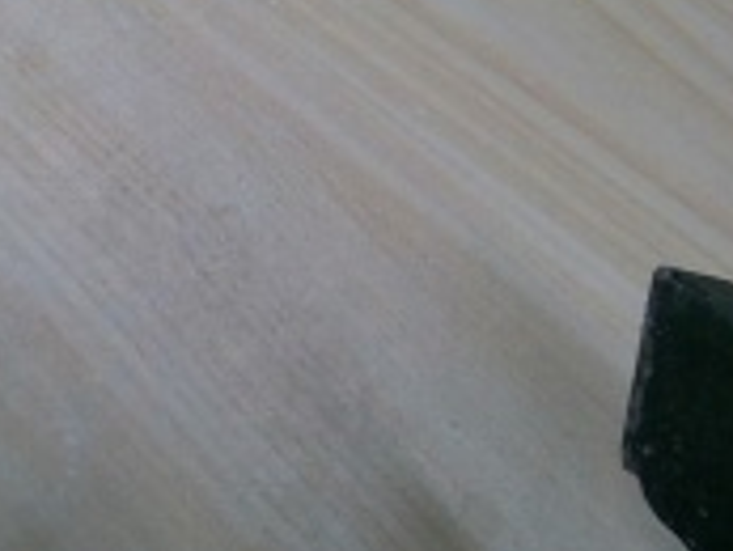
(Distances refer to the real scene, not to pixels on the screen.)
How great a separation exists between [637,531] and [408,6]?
0.094 m

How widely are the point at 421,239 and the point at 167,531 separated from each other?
0.197ft

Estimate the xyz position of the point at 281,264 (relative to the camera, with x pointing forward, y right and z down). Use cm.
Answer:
(14.0, -1.3, -0.2)

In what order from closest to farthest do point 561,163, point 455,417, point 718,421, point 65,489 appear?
point 718,421, point 65,489, point 455,417, point 561,163

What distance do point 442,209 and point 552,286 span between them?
2.1cm

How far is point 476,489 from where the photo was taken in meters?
0.134

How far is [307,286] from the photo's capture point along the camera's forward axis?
13.9cm

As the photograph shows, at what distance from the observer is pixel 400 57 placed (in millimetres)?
163

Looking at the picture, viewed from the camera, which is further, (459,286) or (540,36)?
(540,36)

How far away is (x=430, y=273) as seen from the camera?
5.77 inches

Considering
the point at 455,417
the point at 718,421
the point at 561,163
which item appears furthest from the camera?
the point at 561,163

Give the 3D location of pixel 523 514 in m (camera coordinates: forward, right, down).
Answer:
(0.135, 0.021, 0.033)

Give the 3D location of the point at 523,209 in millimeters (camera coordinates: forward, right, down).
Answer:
(157, 24, -11)

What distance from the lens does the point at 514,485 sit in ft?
0.446

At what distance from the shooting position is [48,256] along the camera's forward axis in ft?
0.424

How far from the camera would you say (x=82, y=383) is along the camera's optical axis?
0.123 metres

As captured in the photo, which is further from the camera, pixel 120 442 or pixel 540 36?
pixel 540 36

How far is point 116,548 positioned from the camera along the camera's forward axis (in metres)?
0.116

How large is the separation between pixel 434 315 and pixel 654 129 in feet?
0.191

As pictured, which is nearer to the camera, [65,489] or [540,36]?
[65,489]

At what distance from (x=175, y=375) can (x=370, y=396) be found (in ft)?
0.092

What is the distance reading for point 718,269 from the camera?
0.163 meters
